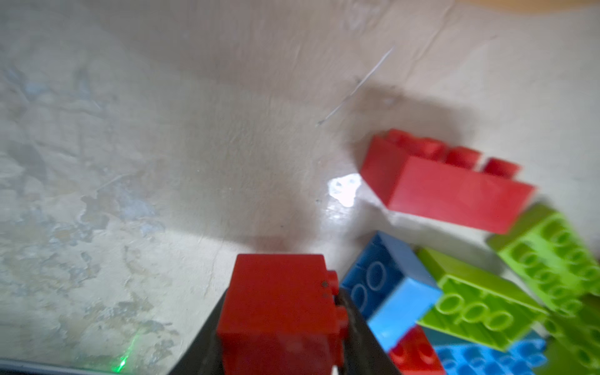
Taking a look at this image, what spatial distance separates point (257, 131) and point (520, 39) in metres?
0.111

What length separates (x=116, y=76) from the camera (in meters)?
0.087

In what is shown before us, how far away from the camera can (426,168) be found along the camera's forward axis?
0.070 meters

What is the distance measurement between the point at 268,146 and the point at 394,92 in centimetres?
5.9

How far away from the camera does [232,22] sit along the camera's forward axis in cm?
8.1

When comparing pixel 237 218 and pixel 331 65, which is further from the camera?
pixel 237 218

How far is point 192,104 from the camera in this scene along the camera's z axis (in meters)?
0.091

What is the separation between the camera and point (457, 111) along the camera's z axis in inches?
3.63

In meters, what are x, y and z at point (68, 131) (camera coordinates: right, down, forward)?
(-0.100, -0.021, 0.096)

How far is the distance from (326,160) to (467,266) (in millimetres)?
99

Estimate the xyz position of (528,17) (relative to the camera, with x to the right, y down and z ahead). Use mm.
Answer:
(92, -58, 80)

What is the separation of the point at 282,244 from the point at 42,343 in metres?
0.192

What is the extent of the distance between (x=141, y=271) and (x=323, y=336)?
0.114 meters

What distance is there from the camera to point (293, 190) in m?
0.106

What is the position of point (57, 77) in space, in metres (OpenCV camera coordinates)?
(-0.097, -0.041, 0.088)

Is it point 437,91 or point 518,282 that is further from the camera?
point 518,282

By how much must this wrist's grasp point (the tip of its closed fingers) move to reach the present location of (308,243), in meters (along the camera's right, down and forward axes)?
(0.012, -0.018, 0.024)

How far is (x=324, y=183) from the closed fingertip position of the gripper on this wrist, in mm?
55

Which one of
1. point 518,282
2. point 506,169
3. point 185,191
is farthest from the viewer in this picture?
point 518,282

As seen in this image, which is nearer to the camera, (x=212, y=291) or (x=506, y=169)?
(x=506, y=169)

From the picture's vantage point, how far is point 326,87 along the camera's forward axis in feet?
0.292

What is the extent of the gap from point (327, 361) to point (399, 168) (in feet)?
0.215

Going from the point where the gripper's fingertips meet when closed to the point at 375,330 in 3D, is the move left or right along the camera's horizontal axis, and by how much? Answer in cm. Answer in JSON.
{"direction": "right", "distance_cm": 4.1}

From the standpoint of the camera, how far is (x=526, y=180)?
0.344 ft

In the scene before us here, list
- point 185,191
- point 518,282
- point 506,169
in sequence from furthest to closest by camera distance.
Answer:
point 518,282 → point 185,191 → point 506,169

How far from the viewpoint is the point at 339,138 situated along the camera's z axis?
0.097m

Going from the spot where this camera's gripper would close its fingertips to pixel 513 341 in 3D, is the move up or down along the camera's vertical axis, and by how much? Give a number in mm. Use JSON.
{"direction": "down", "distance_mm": 31}
